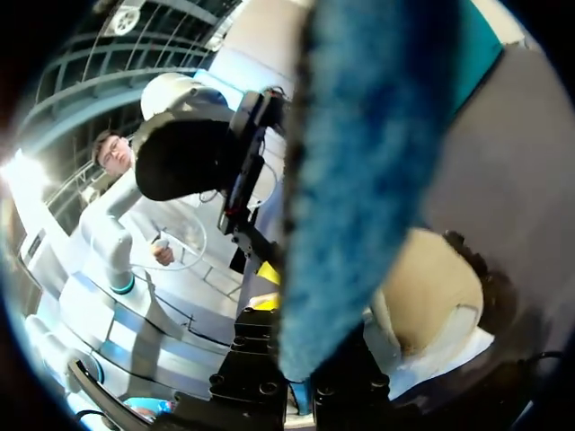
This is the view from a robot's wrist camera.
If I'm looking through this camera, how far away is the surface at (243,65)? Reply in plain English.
1.25 meters from the camera.

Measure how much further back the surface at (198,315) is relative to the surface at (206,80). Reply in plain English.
The gap is 0.70 meters.

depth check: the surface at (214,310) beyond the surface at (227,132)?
Yes.

